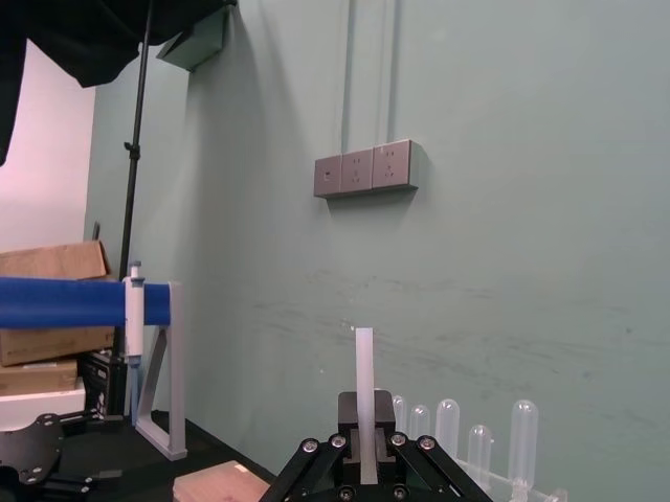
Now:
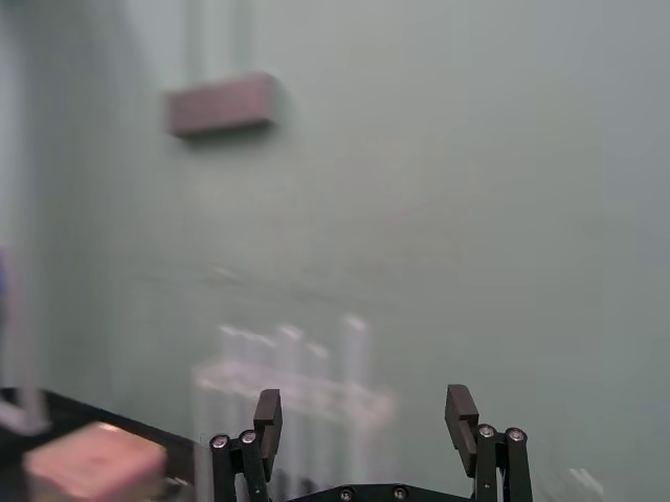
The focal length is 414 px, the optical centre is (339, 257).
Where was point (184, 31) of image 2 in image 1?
[337, 106]
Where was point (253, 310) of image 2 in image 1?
[378, 370]
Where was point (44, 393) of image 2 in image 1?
[185, 422]
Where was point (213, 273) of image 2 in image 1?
[341, 328]
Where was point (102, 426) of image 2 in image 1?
[236, 466]
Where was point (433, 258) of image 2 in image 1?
[588, 338]
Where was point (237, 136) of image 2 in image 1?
[377, 199]
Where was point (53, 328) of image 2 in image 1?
[194, 362]
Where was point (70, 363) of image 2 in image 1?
[203, 396]
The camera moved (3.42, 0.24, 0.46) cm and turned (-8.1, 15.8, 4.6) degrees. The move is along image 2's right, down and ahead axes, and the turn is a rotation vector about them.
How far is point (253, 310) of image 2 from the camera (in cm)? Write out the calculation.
In image 1: (378, 370)
Lens distortion: small
Corrected for the turn = (378, 370) rotated by (8.1, -15.8, -4.6) degrees = (270, 311)
Disparity in x = 270 - 253 = 17 px
Pixels from centre = 270 - 339 = -69 px
Depth = (focal length · move right - pixels from centre · move ahead) / disparity = (414 · 3.42 - (-69) · 0.46) / 17 = (1415.88 - (-31.74)) / 17 = 1447.62 / 17 = 85.2 cm
